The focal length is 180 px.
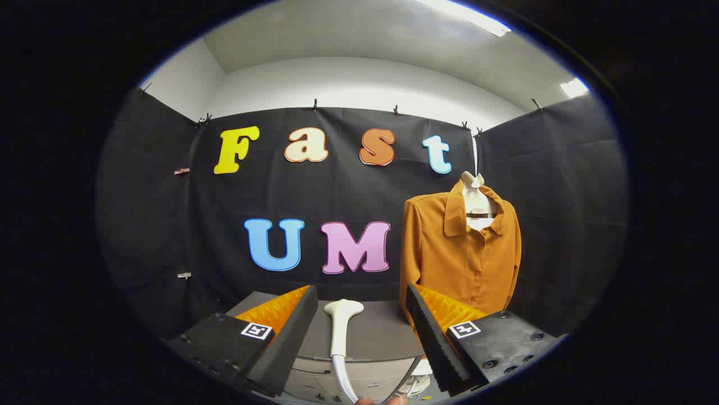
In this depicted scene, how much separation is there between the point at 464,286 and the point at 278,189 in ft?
3.030

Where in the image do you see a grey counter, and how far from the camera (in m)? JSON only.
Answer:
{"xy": [382, 338], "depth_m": 0.350}

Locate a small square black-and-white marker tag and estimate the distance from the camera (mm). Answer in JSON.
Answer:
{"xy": [256, 329], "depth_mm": 58}

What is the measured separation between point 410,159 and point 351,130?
395 mm

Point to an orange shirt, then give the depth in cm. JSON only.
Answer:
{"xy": [458, 252], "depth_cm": 42.3}

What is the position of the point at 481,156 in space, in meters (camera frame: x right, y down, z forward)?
(0.893, -0.464, 1.126)

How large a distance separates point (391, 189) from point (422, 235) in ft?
1.938

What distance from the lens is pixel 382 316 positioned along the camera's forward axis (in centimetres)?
46.3

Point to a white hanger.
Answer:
(477, 205)

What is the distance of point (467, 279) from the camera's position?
41.4 cm

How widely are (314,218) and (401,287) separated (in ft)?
1.945

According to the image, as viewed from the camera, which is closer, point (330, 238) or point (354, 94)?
point (330, 238)

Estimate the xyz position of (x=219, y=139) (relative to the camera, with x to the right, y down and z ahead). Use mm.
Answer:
(-882, -494, 791)

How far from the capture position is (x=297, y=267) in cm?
86.8

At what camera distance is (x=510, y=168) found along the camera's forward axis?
840 millimetres

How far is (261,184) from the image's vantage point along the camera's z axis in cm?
85.2

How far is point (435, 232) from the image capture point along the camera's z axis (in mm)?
431

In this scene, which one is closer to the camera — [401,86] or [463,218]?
[463,218]

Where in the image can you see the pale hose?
(341,380)

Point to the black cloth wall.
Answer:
(168, 224)

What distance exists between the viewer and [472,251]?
0.424m

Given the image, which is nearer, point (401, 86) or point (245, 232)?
point (245, 232)

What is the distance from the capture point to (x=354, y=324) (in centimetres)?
42.1
